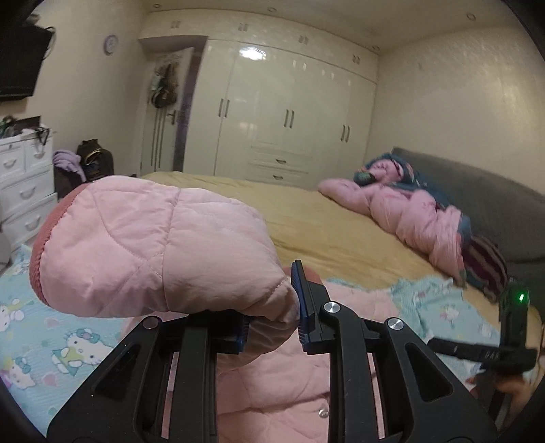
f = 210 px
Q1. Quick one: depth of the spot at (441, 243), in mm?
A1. 644 mm

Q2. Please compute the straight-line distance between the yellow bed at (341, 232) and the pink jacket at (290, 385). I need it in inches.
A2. 32.3 in

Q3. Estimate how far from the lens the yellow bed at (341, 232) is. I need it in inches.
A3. 37.3 in

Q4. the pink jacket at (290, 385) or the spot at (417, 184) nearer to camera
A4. the pink jacket at (290, 385)

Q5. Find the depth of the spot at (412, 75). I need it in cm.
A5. 158.8 cm

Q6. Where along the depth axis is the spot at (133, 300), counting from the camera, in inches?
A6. 2.6 in

